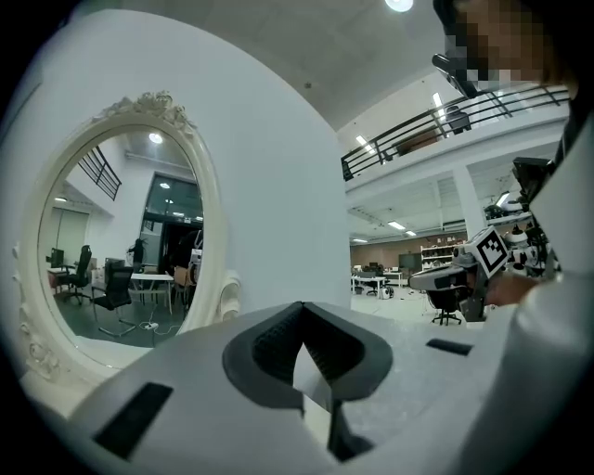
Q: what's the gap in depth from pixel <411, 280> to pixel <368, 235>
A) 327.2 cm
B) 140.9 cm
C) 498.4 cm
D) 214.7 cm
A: C
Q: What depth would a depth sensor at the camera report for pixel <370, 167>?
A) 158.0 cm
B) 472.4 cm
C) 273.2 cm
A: C
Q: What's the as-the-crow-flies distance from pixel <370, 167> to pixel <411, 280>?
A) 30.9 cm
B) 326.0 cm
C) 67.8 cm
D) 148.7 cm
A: B
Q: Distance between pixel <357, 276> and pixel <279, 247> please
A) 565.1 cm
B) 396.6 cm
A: A
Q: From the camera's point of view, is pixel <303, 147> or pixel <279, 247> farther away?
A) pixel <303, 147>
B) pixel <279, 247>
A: A
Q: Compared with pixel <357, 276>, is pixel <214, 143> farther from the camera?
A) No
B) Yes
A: A
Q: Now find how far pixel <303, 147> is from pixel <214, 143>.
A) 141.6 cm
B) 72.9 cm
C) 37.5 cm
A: C
